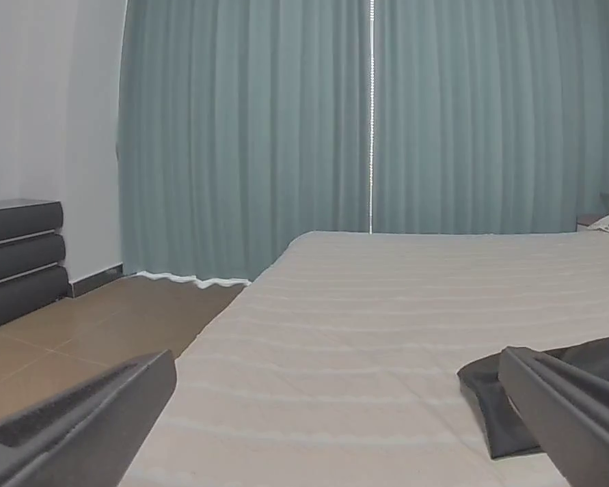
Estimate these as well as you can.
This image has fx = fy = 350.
For this image, determine the depth of point (394, 480).
A) 0.20 m
B) 0.33 m
B
For this image, determine the depth of point (76, 39).
A) 1.12 m
B) 1.62 m
B
For this image, determine the depth of point (181, 439).
A) 0.39 m
B) 0.69 m
A
For this image, determine the depth of point (308, 222).
A) 1.16 m
B) 0.64 m
C) 0.36 m
D) 2.09 m
D
